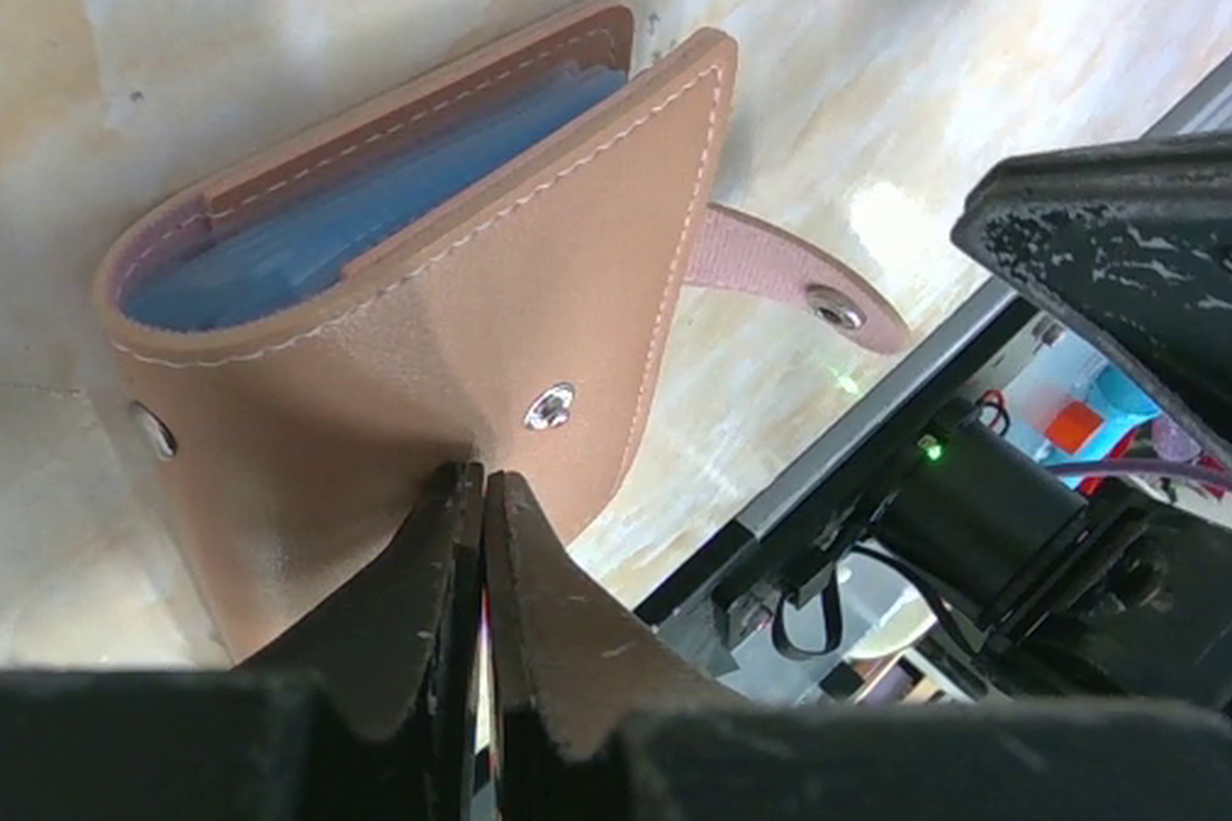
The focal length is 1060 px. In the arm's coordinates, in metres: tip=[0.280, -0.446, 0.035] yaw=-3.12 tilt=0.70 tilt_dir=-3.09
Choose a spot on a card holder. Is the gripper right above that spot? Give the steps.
Card holder: pixel (476, 342)
Going straight down, the gripper lands at: (396, 419)
Offset right in the image: about -0.001 m
Offset up in the image: about 0.035 m
Image right, in the arm's axes = (cos(yaw), sin(yaw)) = (cos(-3.12), sin(-3.12)) = (-1.000, -0.022)
Image up, in the arm's axes = (-sin(yaw), cos(yaw)) = (0.022, -1.000)
Move = offset right * image right + offset up * image up = -0.001 * (-1.000, -0.022) + 0.035 * (0.022, -1.000) = (0.002, -0.035) m
New position = tip + move = (0.280, -0.446) + (0.002, -0.035) = (0.282, -0.481) m
Distance to move = sqrt(0.002^2 + (-0.035)^2) = 0.035 m
Lined up (within 0.02 m)? 0.035 >= 0.02, so no
